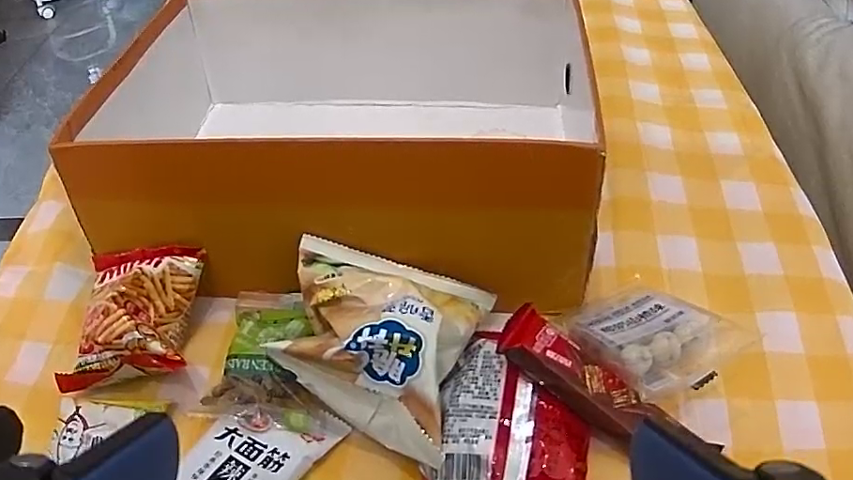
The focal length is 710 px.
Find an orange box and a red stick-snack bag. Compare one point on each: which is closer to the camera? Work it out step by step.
Orange box: pixel (466, 72), depth ≈ 52.0 cm
Red stick-snack bag: pixel (513, 472), depth ≈ 30.0 cm
Depths: 30.0 < 52.0
Answer: red stick-snack bag
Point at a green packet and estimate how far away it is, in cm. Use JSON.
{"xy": [264, 318], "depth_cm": 36.4}
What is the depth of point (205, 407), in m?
0.35
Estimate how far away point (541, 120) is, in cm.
52.0
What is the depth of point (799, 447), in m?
0.31
